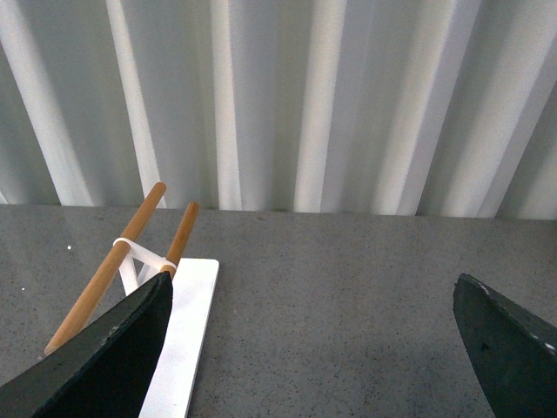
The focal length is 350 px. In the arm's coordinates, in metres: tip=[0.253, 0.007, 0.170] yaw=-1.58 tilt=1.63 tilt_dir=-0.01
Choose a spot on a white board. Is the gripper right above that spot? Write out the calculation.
White board: pixel (169, 394)
Spot straight below the gripper: below the picture
Gap right in the picture ~ -0.109 m
Gap up in the picture ~ 0.145 m
Picture right, in the arm's axes = (cos(yaw), sin(yaw)) = (cos(-1.58), sin(-1.58)) = (-0.009, -1.000)
Picture up, in the arm's axes = (-sin(yaw), cos(yaw)) = (1.000, -0.009)
Move = gap right * picture right + gap up * picture up = -0.109 * (-0.009, -1.000) + 0.145 * (1.000, -0.009) = (0.146, 0.108) m
Target = tip + move = (0.253, 0.007) + (0.146, 0.108) = (0.399, 0.115) m
Length of the move = sqrt(0.146**2 + 0.108**2) = 0.182 m
Lined up (within 0.02 m)? 0.182 >= 0.02, so no
